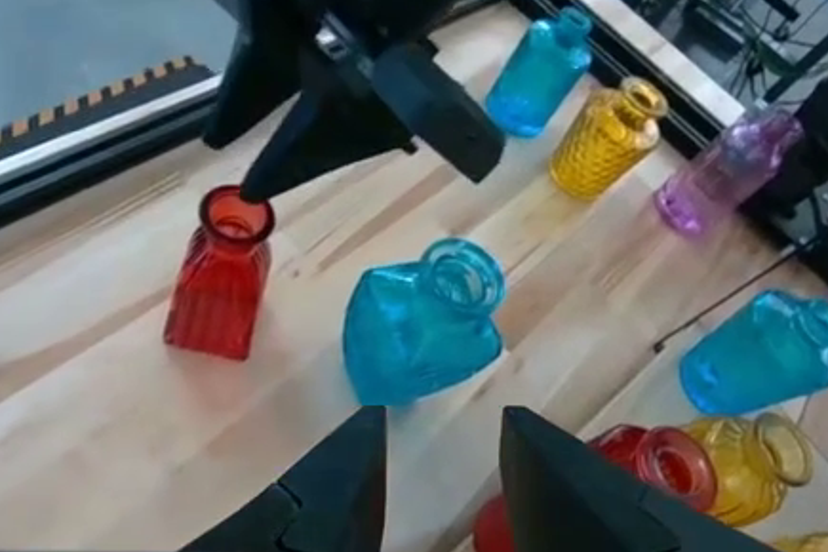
<question>How should the gripper move sideways to get away from the red vase at 219,275: to the left or to the right? Answer in JSON.</question>
<answer>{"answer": "right"}</answer>
<question>Across the image, toward the red vase at 219,275, which way does the cyan vase at 423,322 need to go? Left or right? Answer in JSON.</question>
<answer>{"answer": "left"}</answer>
